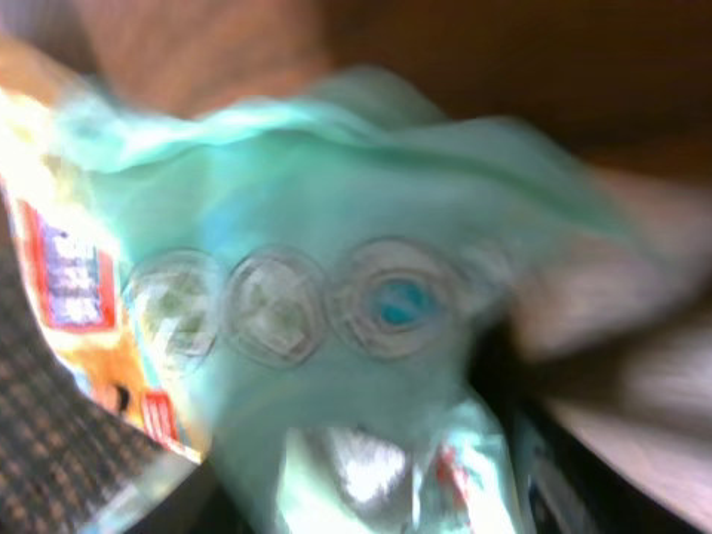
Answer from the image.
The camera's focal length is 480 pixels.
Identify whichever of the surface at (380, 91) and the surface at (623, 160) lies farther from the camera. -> The surface at (380, 91) is more distant.
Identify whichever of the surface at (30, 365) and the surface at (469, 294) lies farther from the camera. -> The surface at (30, 365) is more distant.
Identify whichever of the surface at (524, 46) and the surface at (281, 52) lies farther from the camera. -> The surface at (281, 52) is more distant.
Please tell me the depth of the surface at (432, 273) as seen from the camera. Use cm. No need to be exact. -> Estimated at 9 cm.
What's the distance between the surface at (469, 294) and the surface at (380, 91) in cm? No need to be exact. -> Roughly 4 cm.
